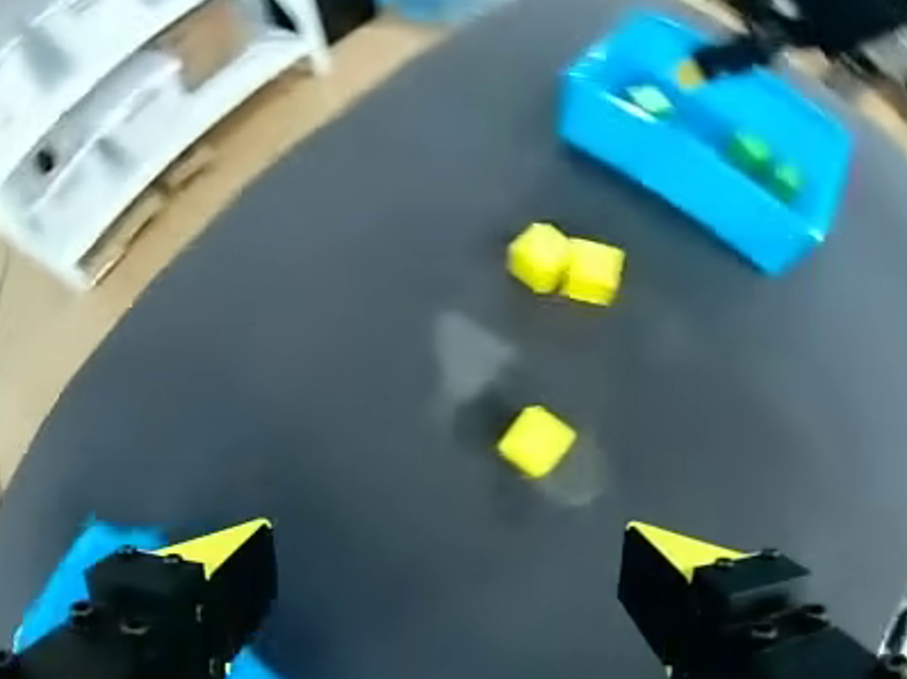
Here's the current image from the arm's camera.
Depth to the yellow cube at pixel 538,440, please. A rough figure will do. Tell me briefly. The yellow cube at pixel 538,440 lies at roughly 11 in from the camera.
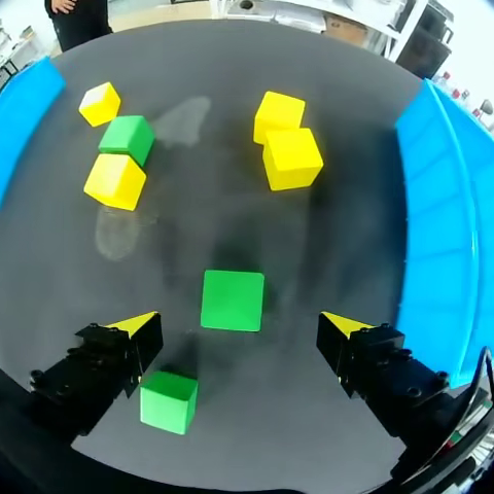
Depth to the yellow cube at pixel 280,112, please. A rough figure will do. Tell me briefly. The yellow cube at pixel 280,112 lies at roughly 5 in from the camera.
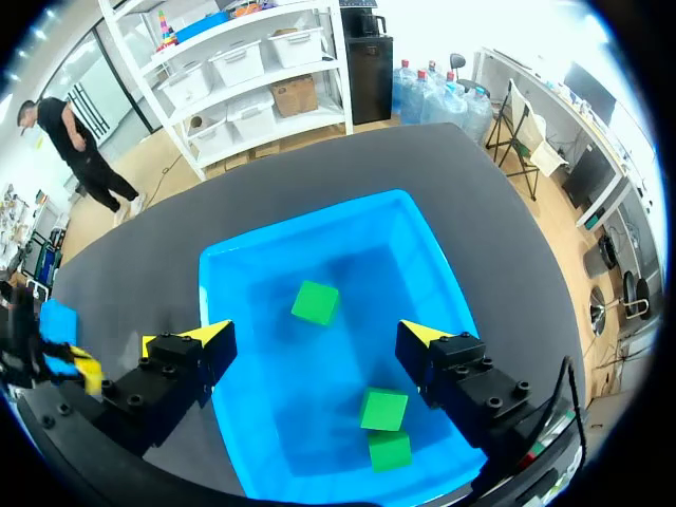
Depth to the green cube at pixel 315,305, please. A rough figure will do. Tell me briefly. The green cube at pixel 315,305 lies at roughly 7 in from the camera.
